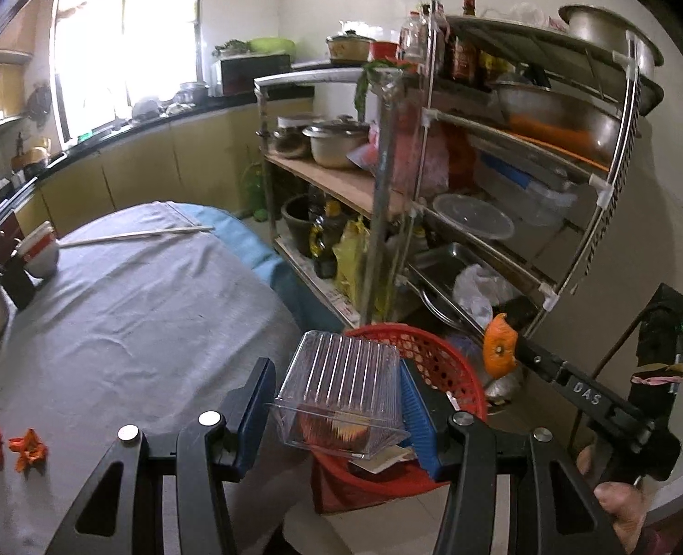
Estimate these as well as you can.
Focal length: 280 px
range point column 529, row 349 to the grey tablecloth at column 140, row 307	46.3 cm
the orange peel at column 499, row 347 z distance from camera	17.6 cm
depth to point column 532, row 178	46.5 cm
the grey tablecloth at column 140, row 307 z distance from camera	33.8 cm
point column 150, row 115 → the orange peel at column 499, row 347 length	178.7 cm
point column 213, row 152 camera distance	135.9 cm
point column 453, row 227 depth estimate	47.6 cm
